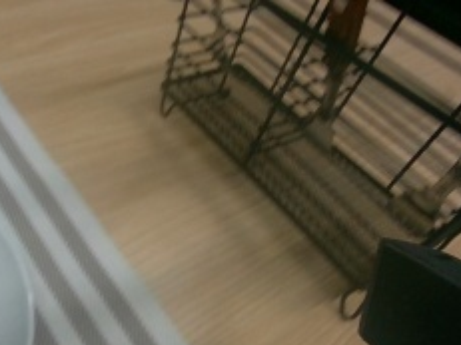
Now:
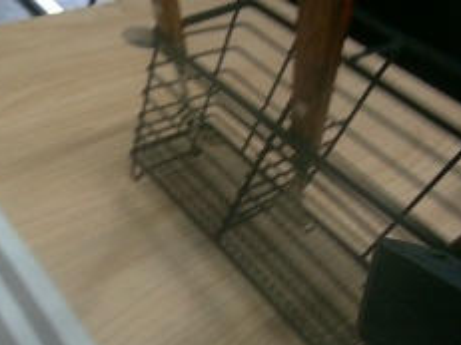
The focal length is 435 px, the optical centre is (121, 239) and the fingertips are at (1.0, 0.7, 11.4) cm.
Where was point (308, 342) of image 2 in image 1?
[336, 262]
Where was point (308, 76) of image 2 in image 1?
out of view
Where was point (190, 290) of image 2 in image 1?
[216, 215]
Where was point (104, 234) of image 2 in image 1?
[134, 161]
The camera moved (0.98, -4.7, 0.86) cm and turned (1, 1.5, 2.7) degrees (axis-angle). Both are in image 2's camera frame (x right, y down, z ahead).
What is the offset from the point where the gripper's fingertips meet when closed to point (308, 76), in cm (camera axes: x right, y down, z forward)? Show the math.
Match in image 1: out of view, so can't triangulate
Depth ≈ 16.3 cm
Right of the camera = (x − centre x) × depth ÷ focal length = (308 − 121) × 16.3 ÷ 435 = 7.0 cm
Down from the camera = (y − centre y) × depth ÷ focal length = (76 − 239) × 16.3 ÷ 435 = -6.1 cm
Offset = (right, down, depth) − fingertips = (7.0, -6.1, 16.3) − (1.0, 0.7, 11.4) = (6.0, -6.8, 4.9) cm
Between the fingers? no
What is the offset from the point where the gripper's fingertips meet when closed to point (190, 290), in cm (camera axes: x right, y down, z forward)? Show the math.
Match in image 1: (216, 215)
Lens distortion: small
Without the rotation = (216, 215) rotated by (-1, -1.5, -2.7) degrees = (203, 219)
Parallax in y = 219 − 290 = -71 px
Pixels from centre = 219 − 239 = -20 px
Depth = (focal length × move down − pixels from centre × move ahead) ÷ parallax = (435 × (-4.7) − (-20) × 0.86) ÷ (-71) = (-2044.5 − (-17.2)) ÷ (-71) = -2027.3 ÷ (-71) = 28.6 cm
Right of the camera = (x − centre x) × depth ÷ focal length = (190 − 121) × 28.6 ÷ 435 = 4.5 cm
Down from the camera = (y − centre y) × depth ÷ focal length = (290 − 239) × 28.6 ÷ 435 = 3.4 cm
Offset = (right, down, depth) − fingertips = (4.5, 3.4, 28.6) − (1.0, 0.7, 11.4) = (3.5, 2.7, 17.2) cm
Between the fingers? no
